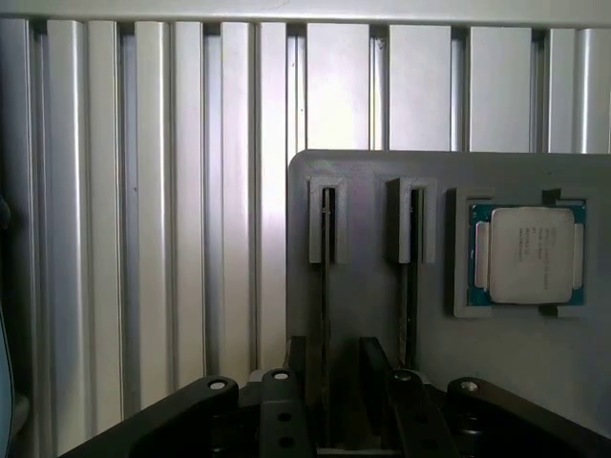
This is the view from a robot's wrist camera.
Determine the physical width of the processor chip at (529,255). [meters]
It measures about 0.050 meters.
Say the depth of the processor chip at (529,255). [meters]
Close to 0.162 meters.
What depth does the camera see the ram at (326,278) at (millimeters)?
I'd say 162 millimeters.
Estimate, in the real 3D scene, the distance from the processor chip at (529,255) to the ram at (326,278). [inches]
The distance is about 3.5 inches.
